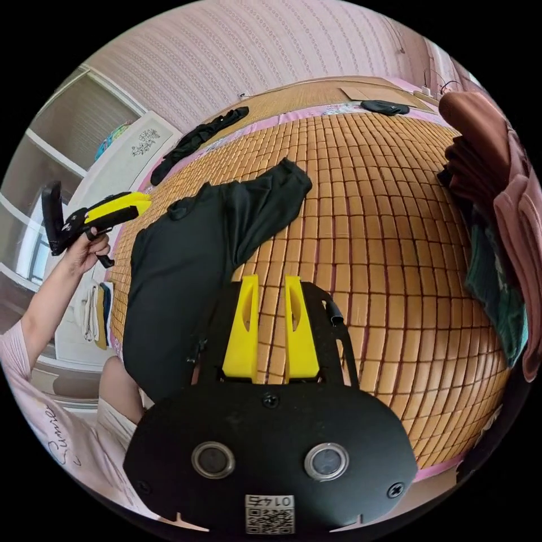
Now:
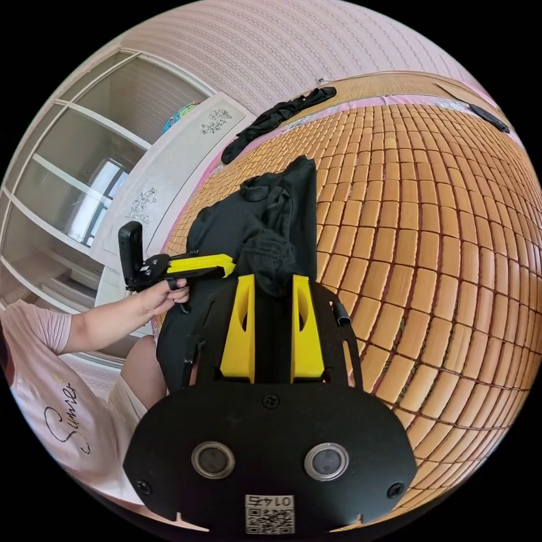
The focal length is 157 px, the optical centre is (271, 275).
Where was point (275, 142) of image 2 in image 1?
[193, 166]
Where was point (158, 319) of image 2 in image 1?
[118, 335]
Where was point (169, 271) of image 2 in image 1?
moved
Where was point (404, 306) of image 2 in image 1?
[256, 261]
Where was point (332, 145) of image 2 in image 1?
[228, 171]
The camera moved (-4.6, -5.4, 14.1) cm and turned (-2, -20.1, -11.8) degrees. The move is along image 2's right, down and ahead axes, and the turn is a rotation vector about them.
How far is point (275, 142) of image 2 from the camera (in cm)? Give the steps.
Match in image 1: (193, 166)
Lens distortion: too large to triangulate
Depth by eye ≈ 45.4 cm
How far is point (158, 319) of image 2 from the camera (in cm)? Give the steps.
Match in image 1: (118, 335)
Lens distortion: too large to triangulate
Depth by eye ≈ 48.3 cm
